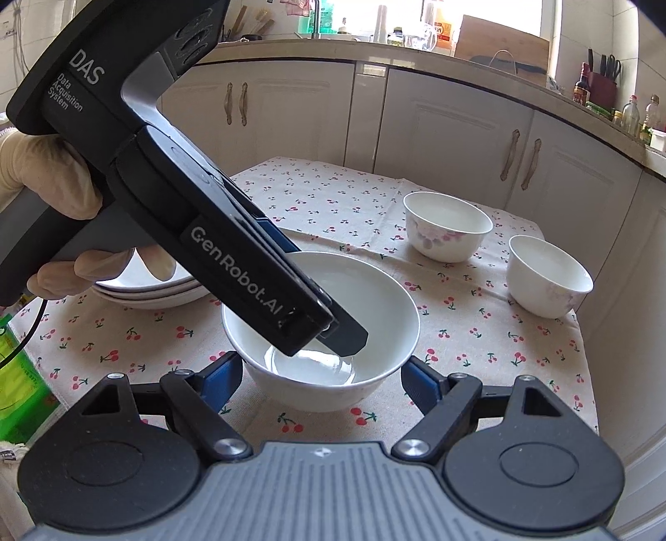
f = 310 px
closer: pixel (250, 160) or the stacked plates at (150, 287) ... the stacked plates at (150, 287)
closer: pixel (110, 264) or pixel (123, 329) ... pixel (110, 264)
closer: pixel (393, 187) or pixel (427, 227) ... pixel (427, 227)
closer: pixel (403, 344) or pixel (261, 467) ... pixel (261, 467)
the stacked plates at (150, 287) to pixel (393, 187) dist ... 0.441 m
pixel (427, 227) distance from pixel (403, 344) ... 0.192 m
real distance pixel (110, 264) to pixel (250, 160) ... 0.909 m
